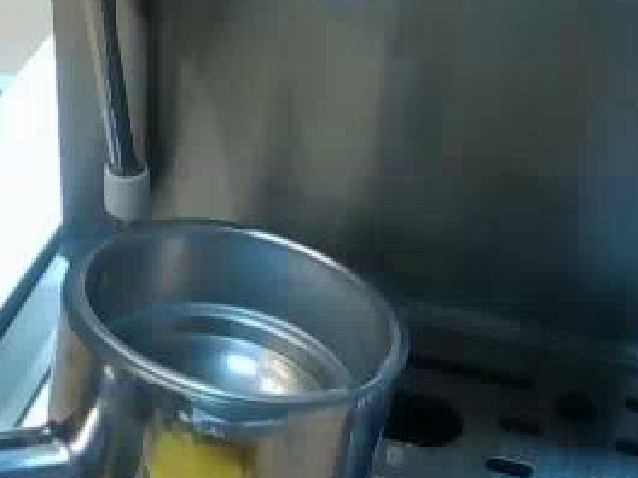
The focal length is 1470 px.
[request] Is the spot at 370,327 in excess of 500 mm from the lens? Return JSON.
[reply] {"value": false}
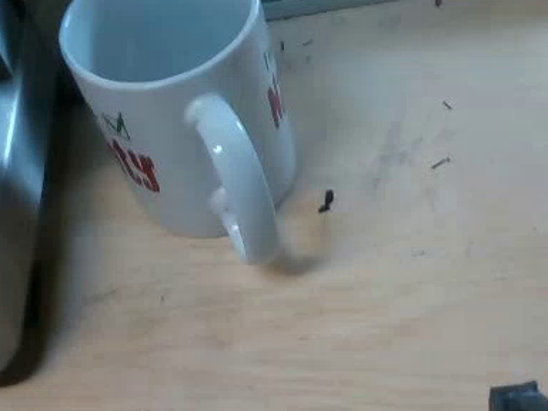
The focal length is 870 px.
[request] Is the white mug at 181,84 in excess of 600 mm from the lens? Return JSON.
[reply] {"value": false}
